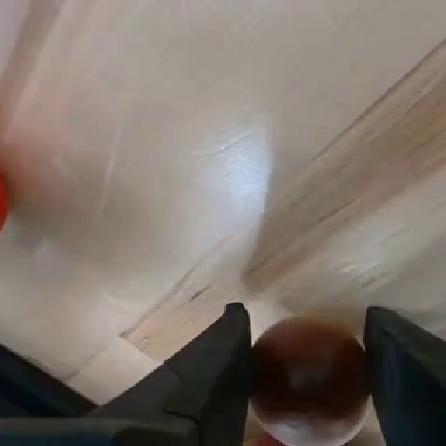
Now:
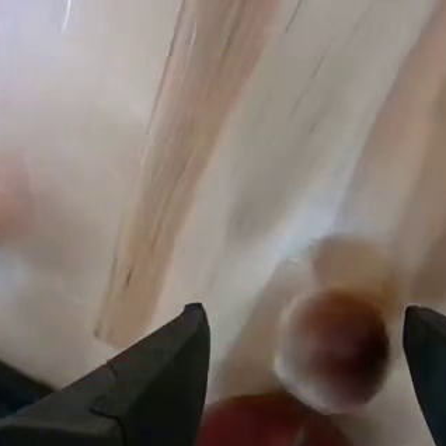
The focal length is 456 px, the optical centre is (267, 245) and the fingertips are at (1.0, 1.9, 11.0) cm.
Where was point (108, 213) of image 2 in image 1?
[205, 228]
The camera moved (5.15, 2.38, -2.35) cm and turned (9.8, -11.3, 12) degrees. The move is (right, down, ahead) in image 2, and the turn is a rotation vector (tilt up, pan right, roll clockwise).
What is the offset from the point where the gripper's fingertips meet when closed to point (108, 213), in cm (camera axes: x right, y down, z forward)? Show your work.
In image 1: (205, 228)
Lens distortion: small
Without the rotation = (205, 228) rotated by (-9.8, 11.3, -12) degrees = (301, 310)
Parallax in x = 301 - 108 = 193 px
Pixels from centre = 301 - 267 = 34 px
Depth = (focal length * move right - pixels from centre * move ahead) / parallax = (456 * 5.15 - 34 * (-2.35)) / 193 = (2348.4 - (-79.9)) / 193 = 2428.3 / 193 = 12.6 cm
Right of the camera = (x - centre x) * depth / focal length = (108 - 267) * 12.6 / 456 = -4.4 cm
Down from the camera = (y - centre y) * depth / focal length = (213 - 245) * 12.6 / 456 = -0.9 cm
Offset = (right, down, depth) - fingertips = (-4.4, -0.9, 12.6) - (1.0, 1.9, 11.0) = (-5.4, -2.8, 1.6) cm
If I closed now, would that point be between the fingertips? no
